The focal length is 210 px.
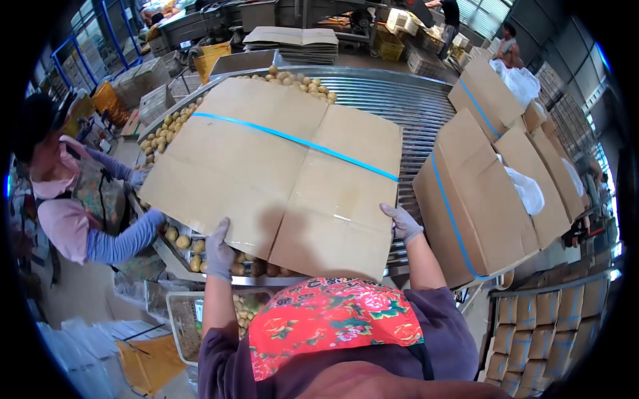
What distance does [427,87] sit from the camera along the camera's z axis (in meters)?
0.95

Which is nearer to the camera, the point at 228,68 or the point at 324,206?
the point at 324,206

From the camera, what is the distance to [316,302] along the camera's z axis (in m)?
0.28

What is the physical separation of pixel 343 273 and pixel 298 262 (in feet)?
0.34

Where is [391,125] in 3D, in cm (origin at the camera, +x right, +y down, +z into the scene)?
(23.5, -23.5, 62.6)

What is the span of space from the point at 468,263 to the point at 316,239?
0.37 m

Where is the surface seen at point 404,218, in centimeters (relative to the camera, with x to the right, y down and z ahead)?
(20.9, 5.7, 48.2)

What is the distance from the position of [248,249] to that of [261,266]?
168 millimetres

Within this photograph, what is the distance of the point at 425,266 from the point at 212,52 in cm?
205.9

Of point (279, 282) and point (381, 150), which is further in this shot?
point (381, 150)

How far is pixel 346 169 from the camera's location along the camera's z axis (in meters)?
0.53

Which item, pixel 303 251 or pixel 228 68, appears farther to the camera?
pixel 228 68

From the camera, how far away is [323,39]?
1.13 metres

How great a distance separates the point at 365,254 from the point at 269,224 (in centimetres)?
23.1

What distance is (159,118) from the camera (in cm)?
77.1

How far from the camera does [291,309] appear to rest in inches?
10.98

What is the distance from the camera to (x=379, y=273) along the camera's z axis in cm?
45.4

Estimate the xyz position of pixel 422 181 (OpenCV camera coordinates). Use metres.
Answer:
(0.332, -0.048, 0.611)

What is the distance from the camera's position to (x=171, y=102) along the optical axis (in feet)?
4.22

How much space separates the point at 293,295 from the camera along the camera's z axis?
0.34 meters

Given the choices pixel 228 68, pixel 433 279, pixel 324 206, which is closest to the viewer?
pixel 433 279

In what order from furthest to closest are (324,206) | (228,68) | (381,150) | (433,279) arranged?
(228,68)
(381,150)
(324,206)
(433,279)

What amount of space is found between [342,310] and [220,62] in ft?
4.50
